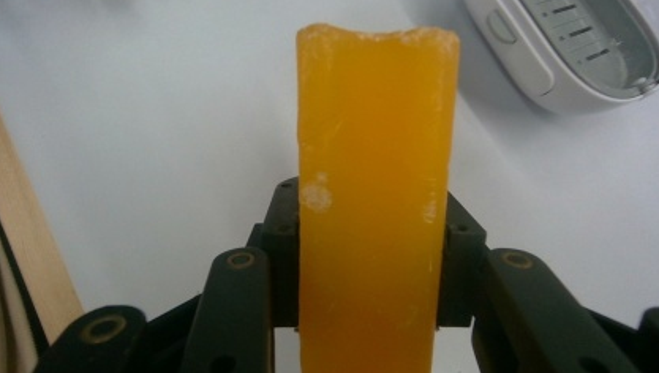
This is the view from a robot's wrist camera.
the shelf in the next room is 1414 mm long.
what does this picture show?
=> it shows a black gripper holding an orange bar above a whitish surface, with a white plastic object off to the side.
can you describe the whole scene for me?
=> a dark gripper is holding an upright orange bar in the middle of the view, over a pale, plain surface. a white plastic object with a clear window is in the top right corner. there's some light wood along the left edge.
For my depth test, please say which of point [215, 217] and point [359, 111] is the farther object.
=> point [215, 217]
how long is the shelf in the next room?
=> 1414 mm
How far from the camera would you say the orange bar located at [376, 138] is?
=> 69 mm
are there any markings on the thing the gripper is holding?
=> yes, it has whitish scuffs and patches, mostly along the top edge and on its left side.
